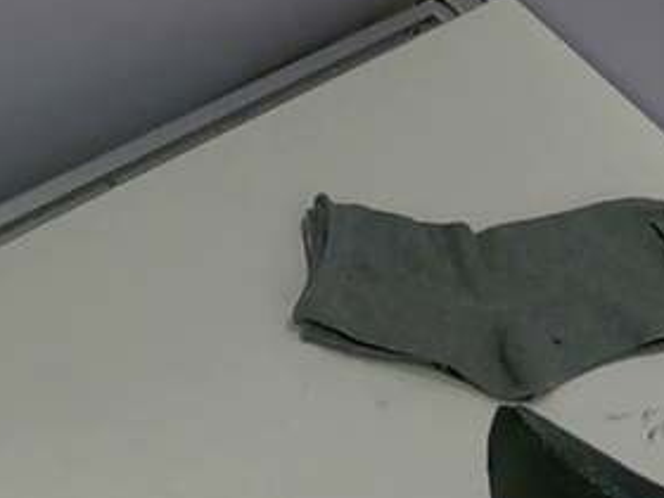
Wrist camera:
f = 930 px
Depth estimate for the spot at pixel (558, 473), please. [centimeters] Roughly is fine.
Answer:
Around 12 centimeters.
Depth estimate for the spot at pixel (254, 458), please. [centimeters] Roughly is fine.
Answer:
Around 38 centimeters.
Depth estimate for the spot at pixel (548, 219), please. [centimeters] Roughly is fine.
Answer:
Around 50 centimeters.
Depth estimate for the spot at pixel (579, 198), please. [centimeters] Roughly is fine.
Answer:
Around 53 centimeters.
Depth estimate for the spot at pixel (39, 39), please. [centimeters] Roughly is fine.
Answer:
Around 39 centimeters.
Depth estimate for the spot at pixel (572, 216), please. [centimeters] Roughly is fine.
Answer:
Around 50 centimeters.
